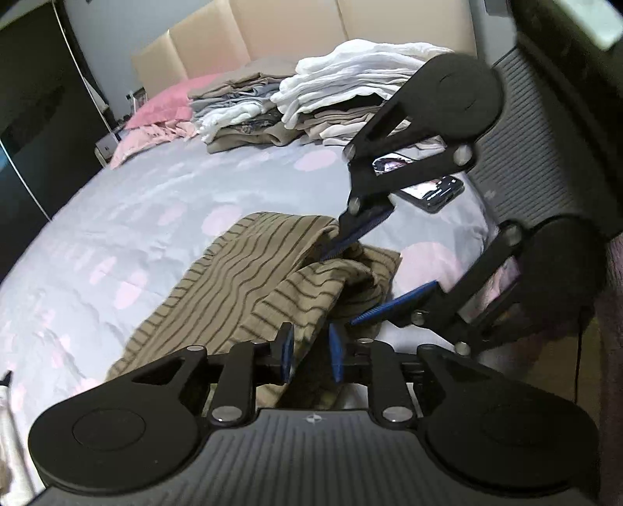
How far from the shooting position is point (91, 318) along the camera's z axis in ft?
1.112

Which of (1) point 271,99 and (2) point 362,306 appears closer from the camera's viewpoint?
(2) point 362,306

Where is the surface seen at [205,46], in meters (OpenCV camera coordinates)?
(-0.534, -1.031, 1.074)

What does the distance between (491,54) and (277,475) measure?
146.8 cm

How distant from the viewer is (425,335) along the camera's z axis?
0.688 ft

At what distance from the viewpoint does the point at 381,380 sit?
7.5 centimetres

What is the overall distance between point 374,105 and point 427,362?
424 mm

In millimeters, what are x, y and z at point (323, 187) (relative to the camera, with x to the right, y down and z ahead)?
(13, -95, 390)

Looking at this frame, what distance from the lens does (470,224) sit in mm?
274

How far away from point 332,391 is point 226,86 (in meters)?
0.598

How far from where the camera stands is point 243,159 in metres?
0.554

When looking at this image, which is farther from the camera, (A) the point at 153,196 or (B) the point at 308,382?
(A) the point at 153,196

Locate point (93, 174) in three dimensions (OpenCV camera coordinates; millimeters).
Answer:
(-1810, -674, 1797)

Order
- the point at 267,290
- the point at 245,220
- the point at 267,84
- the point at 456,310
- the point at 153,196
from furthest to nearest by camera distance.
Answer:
the point at 153,196
the point at 267,84
the point at 245,220
the point at 267,290
the point at 456,310

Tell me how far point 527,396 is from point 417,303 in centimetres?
8.7

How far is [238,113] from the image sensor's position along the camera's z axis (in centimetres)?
52.3

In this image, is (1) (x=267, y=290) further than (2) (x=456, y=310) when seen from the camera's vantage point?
Yes

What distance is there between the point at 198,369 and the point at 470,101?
14.1 cm

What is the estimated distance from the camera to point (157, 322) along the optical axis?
236 mm

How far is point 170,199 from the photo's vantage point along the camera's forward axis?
53.9cm

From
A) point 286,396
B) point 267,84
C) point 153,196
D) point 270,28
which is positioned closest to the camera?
point 286,396

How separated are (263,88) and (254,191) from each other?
224 millimetres

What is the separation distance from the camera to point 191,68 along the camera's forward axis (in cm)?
120.6
